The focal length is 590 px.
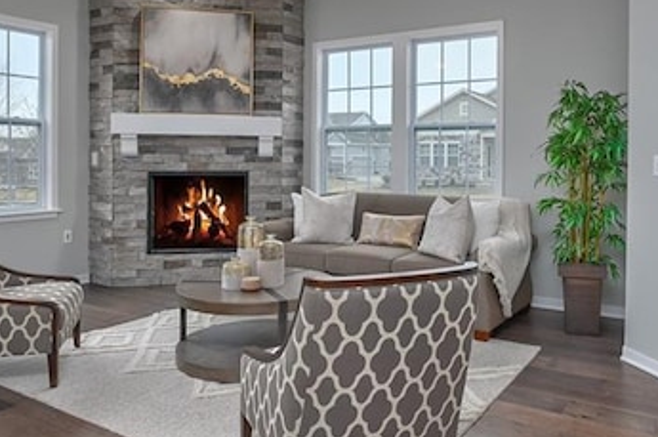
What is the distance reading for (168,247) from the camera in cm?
597

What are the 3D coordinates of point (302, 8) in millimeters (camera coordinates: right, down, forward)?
(-280, -2249, 6143)

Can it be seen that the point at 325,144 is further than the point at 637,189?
Yes

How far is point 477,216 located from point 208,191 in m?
2.75

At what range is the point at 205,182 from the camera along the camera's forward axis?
19.7ft

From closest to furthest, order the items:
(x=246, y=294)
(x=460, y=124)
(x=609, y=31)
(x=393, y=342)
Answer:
(x=393, y=342)
(x=246, y=294)
(x=609, y=31)
(x=460, y=124)

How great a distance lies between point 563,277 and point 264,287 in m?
2.18

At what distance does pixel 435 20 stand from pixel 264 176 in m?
2.29

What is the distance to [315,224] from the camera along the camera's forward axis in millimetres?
5261

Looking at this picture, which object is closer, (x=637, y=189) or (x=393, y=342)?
(x=393, y=342)

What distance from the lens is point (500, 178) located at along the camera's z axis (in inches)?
200

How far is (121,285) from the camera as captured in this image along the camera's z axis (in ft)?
19.1

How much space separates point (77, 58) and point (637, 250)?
16.9ft

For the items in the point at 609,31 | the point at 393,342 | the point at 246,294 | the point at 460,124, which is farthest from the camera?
the point at 460,124

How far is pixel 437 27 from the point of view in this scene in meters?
5.30

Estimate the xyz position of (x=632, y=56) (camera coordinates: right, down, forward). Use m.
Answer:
(1.91, -1.01, 3.47)

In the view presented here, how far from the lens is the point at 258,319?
454 centimetres

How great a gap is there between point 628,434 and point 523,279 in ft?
6.81

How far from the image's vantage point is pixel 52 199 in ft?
18.8

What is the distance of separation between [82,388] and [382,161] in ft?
11.1

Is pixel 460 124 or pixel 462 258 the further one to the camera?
pixel 460 124

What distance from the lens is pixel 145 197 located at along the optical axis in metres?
5.83

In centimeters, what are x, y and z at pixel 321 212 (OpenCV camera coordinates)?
(-5, -6, 528)
